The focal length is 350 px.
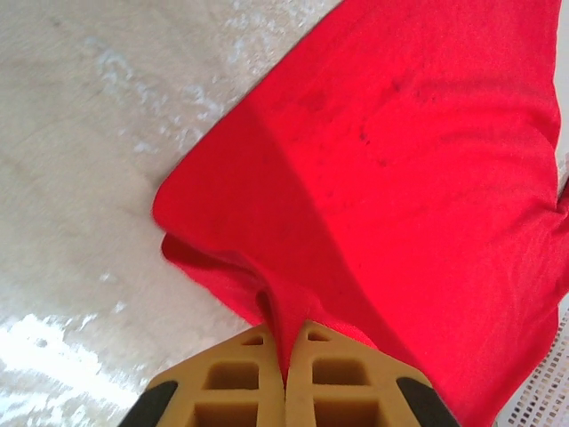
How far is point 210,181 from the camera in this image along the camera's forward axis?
153 mm

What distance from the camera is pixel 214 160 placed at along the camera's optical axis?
0.500 ft

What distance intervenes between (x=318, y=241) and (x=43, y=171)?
5.42 inches

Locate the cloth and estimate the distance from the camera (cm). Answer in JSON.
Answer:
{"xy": [391, 169], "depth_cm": 22.5}

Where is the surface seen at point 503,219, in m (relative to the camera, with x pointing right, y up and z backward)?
(0.233, -0.008, -0.359)

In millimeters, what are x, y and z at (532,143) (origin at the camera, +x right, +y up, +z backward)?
(251, 67, -342)

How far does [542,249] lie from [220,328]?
0.476 meters

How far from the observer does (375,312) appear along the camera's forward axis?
261 mm

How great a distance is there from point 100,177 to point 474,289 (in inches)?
14.60

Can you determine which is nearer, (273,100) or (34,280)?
(34,280)

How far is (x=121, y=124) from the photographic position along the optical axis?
0.128 m

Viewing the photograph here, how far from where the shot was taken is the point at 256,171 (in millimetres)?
166

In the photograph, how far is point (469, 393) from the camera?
0.449 metres

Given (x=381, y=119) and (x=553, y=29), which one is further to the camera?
(x=553, y=29)

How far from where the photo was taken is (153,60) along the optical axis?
0.129 m

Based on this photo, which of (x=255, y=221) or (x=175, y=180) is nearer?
(x=175, y=180)

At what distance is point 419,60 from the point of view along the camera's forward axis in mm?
215

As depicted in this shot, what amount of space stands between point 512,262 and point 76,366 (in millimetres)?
450
